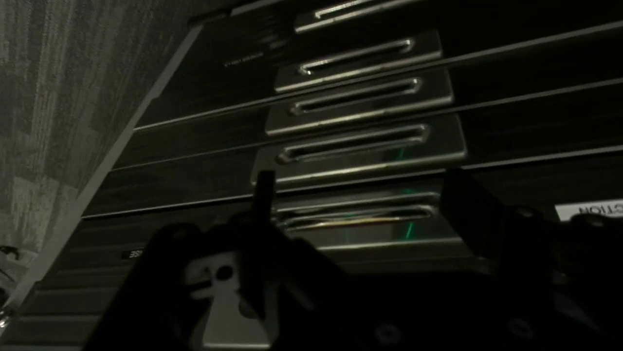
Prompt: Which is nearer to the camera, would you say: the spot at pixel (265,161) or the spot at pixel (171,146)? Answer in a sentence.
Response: The spot at pixel (265,161) is the nearer one.

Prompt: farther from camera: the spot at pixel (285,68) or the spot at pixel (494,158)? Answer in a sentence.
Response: The spot at pixel (285,68) is deeper.

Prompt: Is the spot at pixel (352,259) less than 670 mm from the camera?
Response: yes

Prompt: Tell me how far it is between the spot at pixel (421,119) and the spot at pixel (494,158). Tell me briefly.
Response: Around 90 mm.

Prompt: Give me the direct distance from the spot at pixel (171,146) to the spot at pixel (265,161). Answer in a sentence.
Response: I'd say 194 mm.

